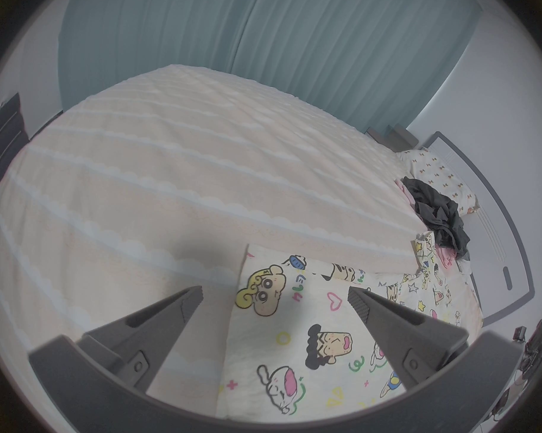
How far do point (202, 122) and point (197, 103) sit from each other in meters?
0.108

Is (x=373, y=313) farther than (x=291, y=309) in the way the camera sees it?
No

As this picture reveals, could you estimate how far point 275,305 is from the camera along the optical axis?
0.127 metres

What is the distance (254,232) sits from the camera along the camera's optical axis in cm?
16.8

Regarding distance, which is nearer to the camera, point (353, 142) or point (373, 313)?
point (373, 313)

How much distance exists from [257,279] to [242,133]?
0.874ft

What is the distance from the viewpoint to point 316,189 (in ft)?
0.850

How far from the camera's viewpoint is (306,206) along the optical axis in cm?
22.4

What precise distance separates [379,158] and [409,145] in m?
0.906

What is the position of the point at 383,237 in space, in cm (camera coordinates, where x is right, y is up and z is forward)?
(22.4, -4.2, 26.2)

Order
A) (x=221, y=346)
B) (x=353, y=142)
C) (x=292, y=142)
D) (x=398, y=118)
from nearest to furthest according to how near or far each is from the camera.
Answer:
(x=221, y=346)
(x=292, y=142)
(x=353, y=142)
(x=398, y=118)

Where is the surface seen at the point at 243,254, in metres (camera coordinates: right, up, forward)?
(-0.027, -0.038, 0.149)

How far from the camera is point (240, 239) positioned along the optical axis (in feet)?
0.516

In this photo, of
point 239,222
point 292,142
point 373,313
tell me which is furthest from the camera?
point 292,142

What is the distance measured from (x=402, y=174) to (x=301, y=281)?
36.69 inches

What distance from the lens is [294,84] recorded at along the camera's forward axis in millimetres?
862

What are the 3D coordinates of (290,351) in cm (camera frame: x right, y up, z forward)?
(1.6, -11.7, 10.6)

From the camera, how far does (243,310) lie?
0.115 metres

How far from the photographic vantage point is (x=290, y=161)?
0.281 meters

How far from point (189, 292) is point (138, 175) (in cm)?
16.7

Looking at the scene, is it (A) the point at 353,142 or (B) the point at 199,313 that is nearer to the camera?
(B) the point at 199,313

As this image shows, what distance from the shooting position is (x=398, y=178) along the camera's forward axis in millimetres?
543

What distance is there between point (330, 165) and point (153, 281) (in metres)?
0.378
